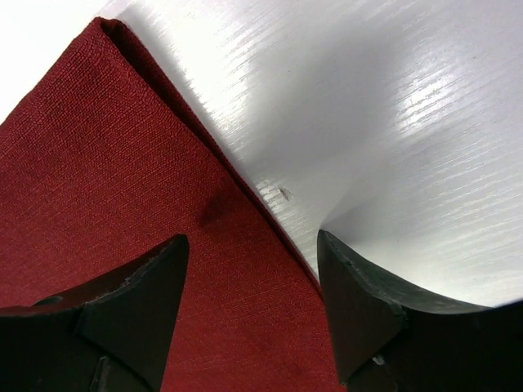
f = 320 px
Side of the cloth located at (111, 167) with respect to the end effector: left or right? left
Give the along-axis distance from the fingertip plane to the cloth located at (111, 167). Use cm. Leave out the unit. 2.7
